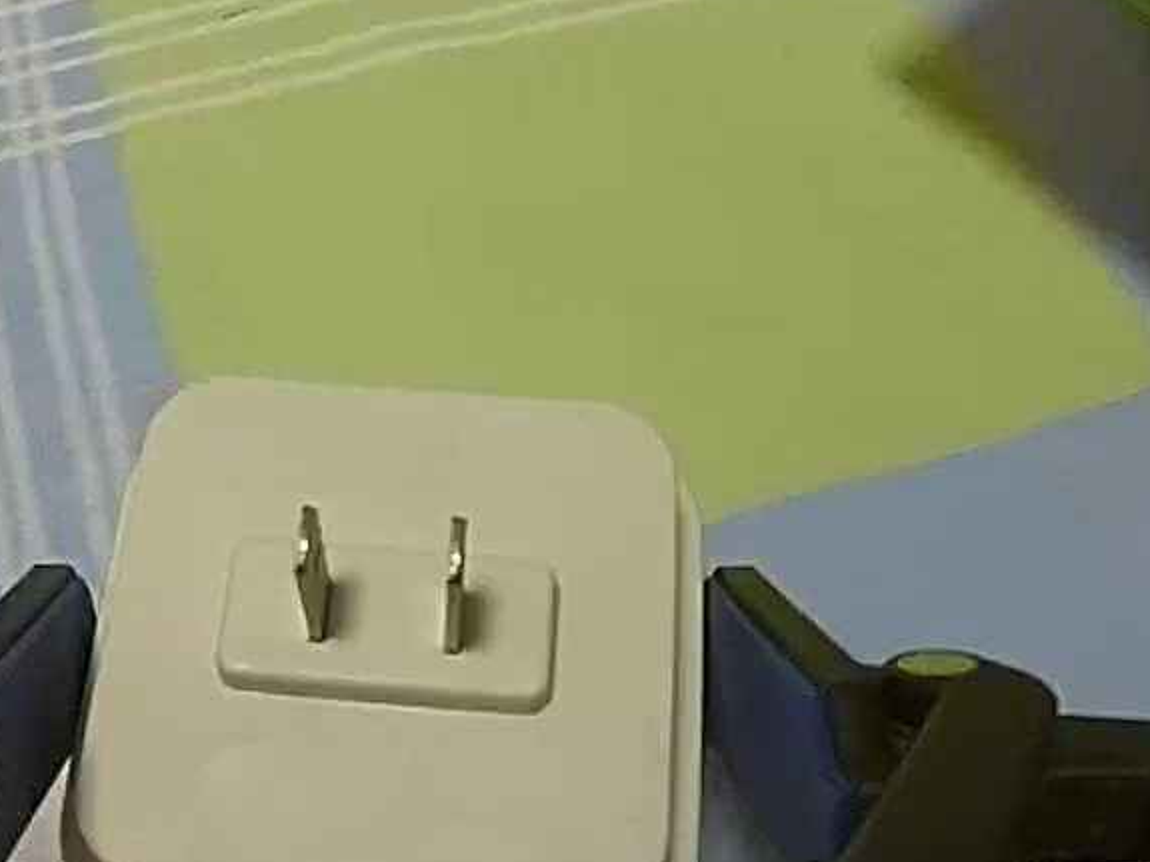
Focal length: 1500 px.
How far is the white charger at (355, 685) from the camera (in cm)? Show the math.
Real size ≈ 5.6 cm
Edges: (93, 667), (699, 709)
Size in the image = √((699 - 93)² + (709 - 667)²) = 607 px
Distance from the camera = focal length · real size / size in the image = 1500 · 5.6 / 607 = 13.8 cm
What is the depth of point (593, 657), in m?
0.131
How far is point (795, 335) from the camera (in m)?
0.220
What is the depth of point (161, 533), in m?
0.140
